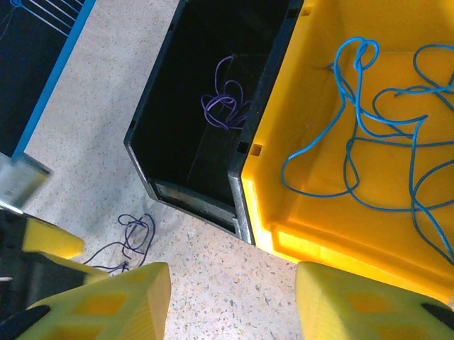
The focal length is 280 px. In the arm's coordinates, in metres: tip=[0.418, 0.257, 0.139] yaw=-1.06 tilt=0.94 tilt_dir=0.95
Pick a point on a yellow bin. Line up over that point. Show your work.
Yellow bin: pixel (298, 219)
Spot straight below the gripper: (322, 275)
Gap right in the image ≈ -0.010 m
Gap up in the image ≈ 0.039 m
Image right, in the arm's axes = (cos(yaw), sin(yaw)) = (cos(-1.06), sin(-1.06)) = (0.489, -0.872)
Image up, in the arm's axes = (-sin(yaw), cos(yaw)) = (0.872, 0.489)
Move = gap right × image right + gap up × image up = -0.010 × (0.489, -0.872) + 0.039 × (0.872, 0.489) = (0.029, 0.028) m
Target = tip + move = (0.418, 0.257) + (0.029, 0.028) = (0.447, 0.285) m
Distance to move = √(0.029² + 0.028²) = 0.040 m
Lined up already (within 0.02 m)? 0.040 ≥ 0.02, so no
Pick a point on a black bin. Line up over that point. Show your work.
Black bin: pixel (159, 106)
Spot straight below the gripper: (322, 275)
Gap right in the image ≈ -0.102 m
Gap up in the image ≈ 0.136 m
Image right, in the arm's axes = (cos(yaw), sin(yaw)) = (cos(-1.06), sin(-1.06)) = (0.489, -0.872)
Image up, in the arm's axes = (-sin(yaw), cos(yaw)) = (0.872, 0.489)
Move = gap right × image right + gap up × image up = -0.102 × (0.489, -0.872) + 0.136 × (0.872, 0.489) = (0.069, 0.155) m
Target = tip + move = (0.418, 0.257) + (0.069, 0.155) = (0.487, 0.412) m
Distance to move = √(0.069² + 0.155²) = 0.170 m
Lined up already (within 0.02 m)? 0.170 ≥ 0.02, so no
